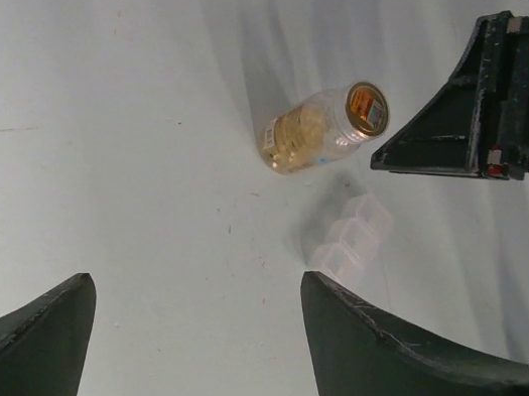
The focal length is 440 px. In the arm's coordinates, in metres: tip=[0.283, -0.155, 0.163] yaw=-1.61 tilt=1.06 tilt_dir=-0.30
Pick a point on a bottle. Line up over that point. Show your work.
Bottle: at (314, 136)
Going straight down, the gripper lands at: (100, 284)
Error right in the picture ≈ 0.131 m
Error up in the picture ≈ 0.101 m
Picture right, in the arm's axes = (cos(yaw), sin(yaw)) = (cos(-1.61), sin(-1.61)) = (-0.039, -0.999)
Picture up, in the arm's axes = (-sin(yaw), cos(yaw)) = (0.999, -0.039)
Move = error right × picture right + error up × picture up = 0.131 × (-0.039, -0.999) + 0.101 × (0.999, -0.039) = (0.096, -0.135) m
Goal = tip + move = (0.283, -0.155) + (0.096, -0.135) = (0.379, -0.290) m
Distance to move = √(0.096² + (-0.135)²) = 0.166 m
Already lined up (within 0.02 m)? 0.166 ≥ 0.02, so no
